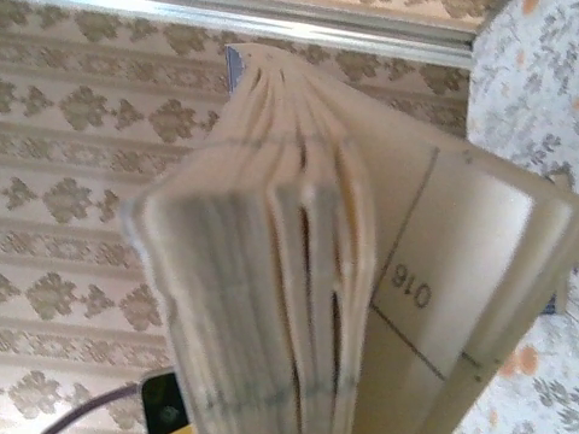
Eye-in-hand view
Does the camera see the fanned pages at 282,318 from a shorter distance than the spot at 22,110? yes
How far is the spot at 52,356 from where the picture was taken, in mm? 659
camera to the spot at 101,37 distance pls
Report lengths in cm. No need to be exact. 73
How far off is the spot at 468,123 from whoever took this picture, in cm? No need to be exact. 67
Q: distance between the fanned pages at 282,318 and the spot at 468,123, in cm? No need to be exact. 68
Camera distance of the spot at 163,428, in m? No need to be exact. 0.23
